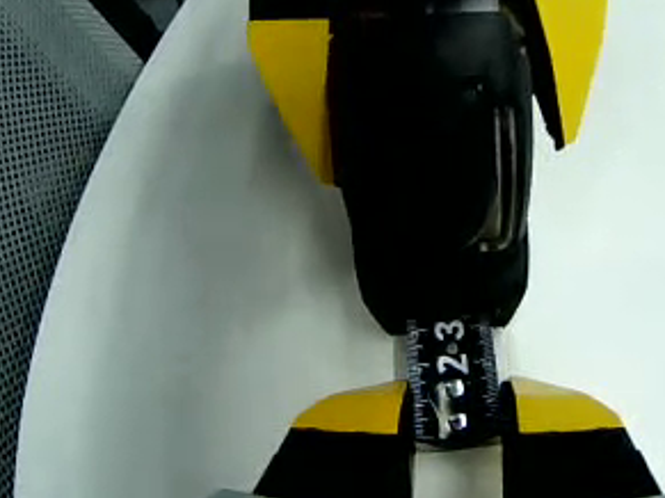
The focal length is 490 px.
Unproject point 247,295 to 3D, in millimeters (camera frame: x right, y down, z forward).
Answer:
(-29, 16, 161)

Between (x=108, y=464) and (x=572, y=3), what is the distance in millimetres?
193

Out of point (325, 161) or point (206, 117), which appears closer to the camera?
point (325, 161)

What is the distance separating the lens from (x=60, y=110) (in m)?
0.216

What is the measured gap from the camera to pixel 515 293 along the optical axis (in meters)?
0.115

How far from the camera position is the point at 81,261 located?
0.606 feet

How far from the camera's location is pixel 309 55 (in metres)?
0.109

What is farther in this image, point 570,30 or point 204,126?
point 204,126

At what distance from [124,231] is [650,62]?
0.801 ft

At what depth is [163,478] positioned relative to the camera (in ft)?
0.441

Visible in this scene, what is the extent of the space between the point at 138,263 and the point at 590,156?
176 mm

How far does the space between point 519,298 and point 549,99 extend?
5.3 centimetres

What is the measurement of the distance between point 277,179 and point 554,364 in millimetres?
118

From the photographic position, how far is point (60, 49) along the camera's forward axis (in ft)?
0.701

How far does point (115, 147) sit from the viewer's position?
0.217m

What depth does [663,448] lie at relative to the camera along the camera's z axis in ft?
0.344

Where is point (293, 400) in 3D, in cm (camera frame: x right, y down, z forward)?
(-1.3, 4.5, 14.0)

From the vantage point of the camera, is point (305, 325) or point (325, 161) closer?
point (325, 161)

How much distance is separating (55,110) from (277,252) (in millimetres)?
148

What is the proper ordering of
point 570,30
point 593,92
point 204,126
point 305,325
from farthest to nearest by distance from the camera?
point 204,126
point 593,92
point 305,325
point 570,30

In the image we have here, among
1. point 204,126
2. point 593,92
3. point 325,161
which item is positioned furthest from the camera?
point 204,126

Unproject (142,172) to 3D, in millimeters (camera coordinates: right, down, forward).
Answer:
(-86, -30, 204)

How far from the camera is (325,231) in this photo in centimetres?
16.8
